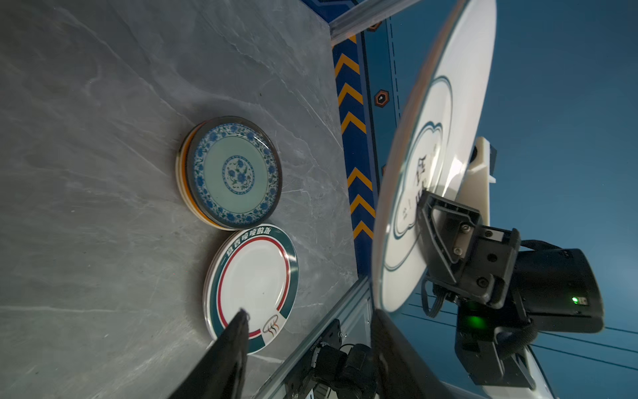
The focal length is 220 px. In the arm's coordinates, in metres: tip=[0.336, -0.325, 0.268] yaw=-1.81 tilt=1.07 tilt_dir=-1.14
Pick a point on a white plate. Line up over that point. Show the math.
White plate: at (433, 142)
Where the gripper would land: (110, 265)
Offset right in the image ≈ 0.080 m
Offset up in the image ≈ 0.089 m
Image right, in the arm's axes = (cos(yaw), sin(yaw)) = (cos(-1.81), sin(-1.81)) = (-0.237, -0.972)
Image up, in the arm's axes = (-sin(yaw), cos(yaw)) = (0.972, -0.237)
Move = offset right × image right + offset up × image up = 0.080 × (-0.237, -0.972) + 0.089 × (0.972, -0.237) = (0.068, -0.099) m
Target = tip + move = (0.336, -0.325) + (0.068, -0.099) = (0.404, -0.424) m
Length of the move = √(0.068² + (-0.099)²) = 0.120 m
Lined up before moving (within 0.02 m)? 0.120 ≥ 0.02, so no
